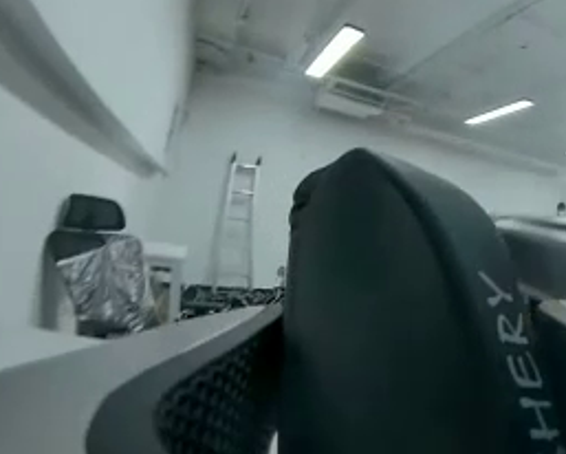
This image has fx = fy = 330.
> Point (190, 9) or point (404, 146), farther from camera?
point (404, 146)
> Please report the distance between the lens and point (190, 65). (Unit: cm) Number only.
411
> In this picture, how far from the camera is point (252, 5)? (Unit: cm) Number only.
320
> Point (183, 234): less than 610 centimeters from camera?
yep
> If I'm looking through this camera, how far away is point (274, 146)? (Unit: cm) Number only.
484
